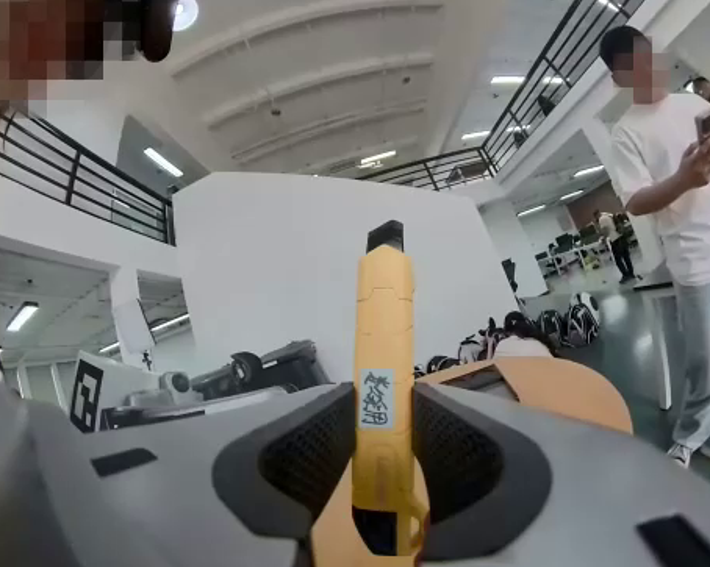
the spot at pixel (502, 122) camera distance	403.9 centimeters.
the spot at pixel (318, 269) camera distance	290.7 centimeters.
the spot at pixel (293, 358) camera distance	203.9 centimeters.
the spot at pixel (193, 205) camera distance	330.0 centimeters.
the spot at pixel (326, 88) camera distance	486.3 centimeters.
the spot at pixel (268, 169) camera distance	724.8 centimeters.
